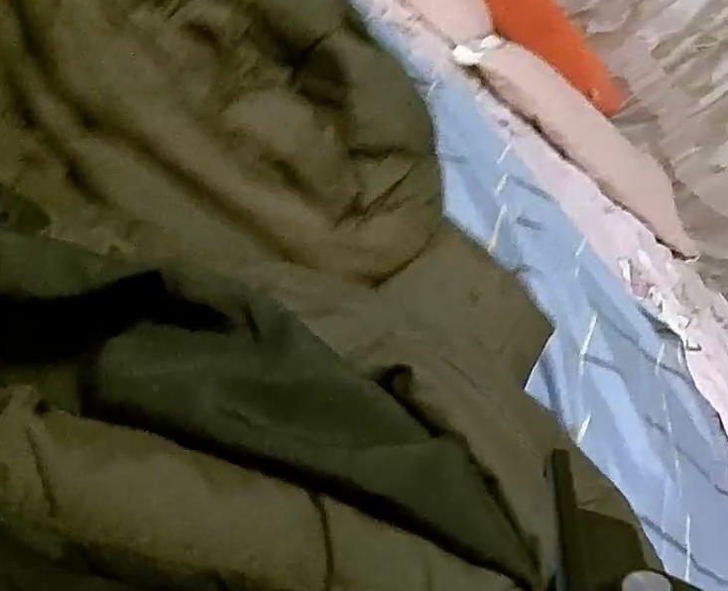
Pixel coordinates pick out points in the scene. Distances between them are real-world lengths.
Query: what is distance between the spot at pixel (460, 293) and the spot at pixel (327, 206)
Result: approx 0.101 m
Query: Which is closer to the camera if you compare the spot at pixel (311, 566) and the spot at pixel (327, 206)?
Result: Pretty sure it's the spot at pixel (311, 566).
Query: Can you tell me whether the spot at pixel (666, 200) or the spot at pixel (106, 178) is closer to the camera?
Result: I'd say the spot at pixel (106, 178).
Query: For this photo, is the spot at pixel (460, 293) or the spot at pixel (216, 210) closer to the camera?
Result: The spot at pixel (216, 210) is the nearer one.
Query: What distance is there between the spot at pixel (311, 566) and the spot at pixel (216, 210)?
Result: Somewhere around 0.247 m.
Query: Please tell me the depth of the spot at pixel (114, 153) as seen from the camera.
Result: Looks like 0.277 m.
